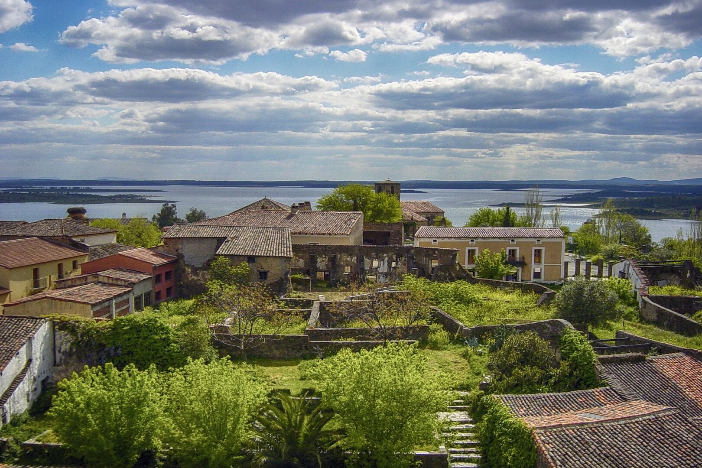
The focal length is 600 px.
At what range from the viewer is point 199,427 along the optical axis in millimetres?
16719

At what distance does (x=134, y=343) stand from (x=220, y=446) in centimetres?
805

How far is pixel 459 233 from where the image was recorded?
4997 cm

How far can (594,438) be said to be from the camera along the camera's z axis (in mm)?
15688

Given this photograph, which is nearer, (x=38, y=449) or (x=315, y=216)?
(x=38, y=449)

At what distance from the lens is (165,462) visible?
1809 cm

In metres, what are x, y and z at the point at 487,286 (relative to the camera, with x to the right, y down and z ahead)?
(8.54, 3.30, 37.38)

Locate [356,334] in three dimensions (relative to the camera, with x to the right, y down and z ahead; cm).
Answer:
(24, 440, 2606)

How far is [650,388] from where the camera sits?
68.2 ft

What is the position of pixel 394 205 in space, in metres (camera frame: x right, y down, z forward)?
(5.35, -3.57, 74.00)

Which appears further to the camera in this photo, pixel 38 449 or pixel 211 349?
pixel 211 349

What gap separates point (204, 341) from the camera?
76.3ft

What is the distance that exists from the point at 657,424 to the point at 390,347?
25.4 ft

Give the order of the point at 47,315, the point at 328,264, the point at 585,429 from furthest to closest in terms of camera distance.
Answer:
the point at 328,264 → the point at 47,315 → the point at 585,429

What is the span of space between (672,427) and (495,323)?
1215 cm

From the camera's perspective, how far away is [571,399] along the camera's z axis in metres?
19.2

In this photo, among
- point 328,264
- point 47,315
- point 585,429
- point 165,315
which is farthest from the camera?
point 328,264

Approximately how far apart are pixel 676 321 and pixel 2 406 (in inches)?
1220

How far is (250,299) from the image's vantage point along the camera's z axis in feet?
92.0

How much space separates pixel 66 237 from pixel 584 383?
3511 centimetres

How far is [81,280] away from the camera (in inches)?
1298

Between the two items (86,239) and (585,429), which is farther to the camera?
(86,239)

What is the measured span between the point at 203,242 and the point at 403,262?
13.3 metres
